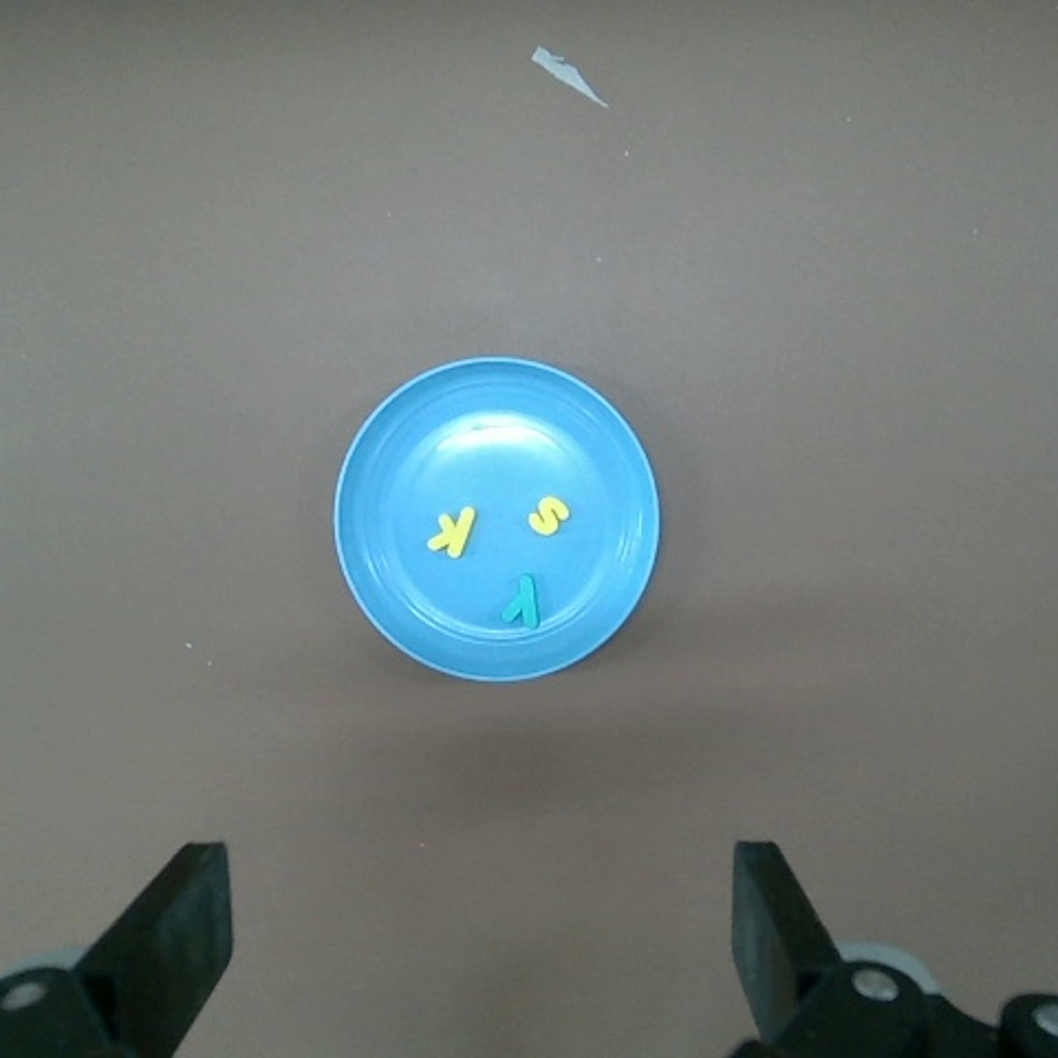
Query: teleop here, will the blue plate seen at (400, 596) fit between the pads at 400 millimeters open? (Y/N)
Result: Y
